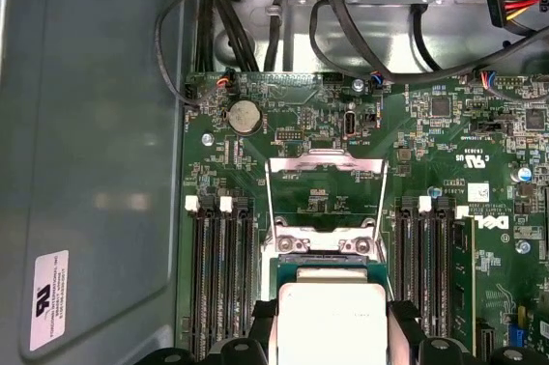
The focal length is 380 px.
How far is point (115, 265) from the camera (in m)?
0.170
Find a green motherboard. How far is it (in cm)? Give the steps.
Location: (471, 152)
Edges: (180, 215), (546, 215)
Apparent size = 546 − 180 = 366 px
Physical size ≈ 22.5 cm
Depth = focal length × physical size ÷ apparent size = 380 × 22.5 ÷ 366 = 23.4 cm
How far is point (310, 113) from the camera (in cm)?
24.2
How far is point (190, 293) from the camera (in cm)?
23.2
